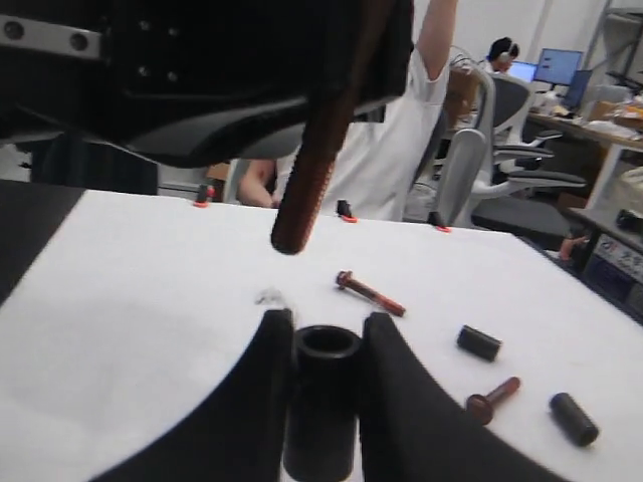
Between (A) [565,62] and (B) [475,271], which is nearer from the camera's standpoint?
(B) [475,271]

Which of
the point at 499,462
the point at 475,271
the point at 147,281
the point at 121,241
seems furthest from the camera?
the point at 475,271

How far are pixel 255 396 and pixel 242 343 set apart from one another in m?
0.286

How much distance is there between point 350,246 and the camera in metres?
0.558

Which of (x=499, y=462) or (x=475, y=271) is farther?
(x=475, y=271)

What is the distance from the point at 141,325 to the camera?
0.357 m

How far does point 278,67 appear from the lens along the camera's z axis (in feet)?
0.385

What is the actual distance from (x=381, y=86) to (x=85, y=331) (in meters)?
0.317

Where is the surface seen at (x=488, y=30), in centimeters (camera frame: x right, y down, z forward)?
(121.5, -143.4, 375.6)

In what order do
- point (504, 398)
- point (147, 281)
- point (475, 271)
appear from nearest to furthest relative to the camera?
1. point (504, 398)
2. point (147, 281)
3. point (475, 271)

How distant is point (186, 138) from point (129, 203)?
0.481 meters

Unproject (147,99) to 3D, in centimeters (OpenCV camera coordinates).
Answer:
(-5.1, -3.3, 13.8)

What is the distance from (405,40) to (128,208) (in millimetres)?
525

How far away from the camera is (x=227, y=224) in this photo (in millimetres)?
562

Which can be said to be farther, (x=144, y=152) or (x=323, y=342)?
(x=144, y=152)

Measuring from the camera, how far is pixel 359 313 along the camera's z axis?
1.377 feet

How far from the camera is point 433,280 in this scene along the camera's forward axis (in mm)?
506

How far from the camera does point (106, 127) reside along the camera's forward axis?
5.35 inches

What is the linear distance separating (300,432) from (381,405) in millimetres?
33

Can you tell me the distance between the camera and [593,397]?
364 millimetres

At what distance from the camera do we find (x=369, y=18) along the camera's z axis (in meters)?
0.096

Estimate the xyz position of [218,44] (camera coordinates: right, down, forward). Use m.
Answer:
(-0.030, -0.048, 0.134)

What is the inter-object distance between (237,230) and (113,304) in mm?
194
